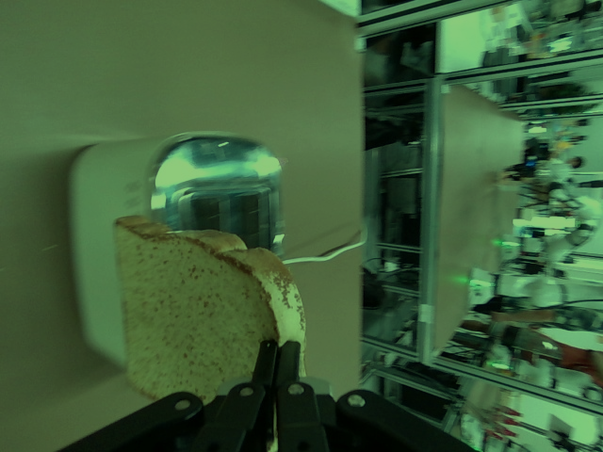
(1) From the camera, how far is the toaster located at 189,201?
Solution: The distance between the lens and the toaster located at 189,201 is 0.305 metres.
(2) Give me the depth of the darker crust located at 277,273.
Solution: The distance between the lens and the darker crust located at 277,273 is 0.160 metres.
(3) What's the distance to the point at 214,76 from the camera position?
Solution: The range from the camera to the point at 214,76 is 0.533 metres.
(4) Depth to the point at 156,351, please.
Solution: The point at 156,351 has a depth from the camera of 0.195 metres.
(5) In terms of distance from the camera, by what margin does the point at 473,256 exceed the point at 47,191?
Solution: The extra depth of the point at 473,256 over the point at 47,191 is 1.584 metres.
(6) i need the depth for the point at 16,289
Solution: The scene depth at the point at 16,289 is 0.364 metres.
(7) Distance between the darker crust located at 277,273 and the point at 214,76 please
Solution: The vector from the darker crust located at 277,273 to the point at 214,76 has a length of 0.460 metres.
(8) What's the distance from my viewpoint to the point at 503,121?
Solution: The scene depth at the point at 503,121 is 2.323 metres.
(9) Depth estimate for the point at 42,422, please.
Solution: Along the camera's viewing axis, the point at 42,422 is 0.393 metres out.
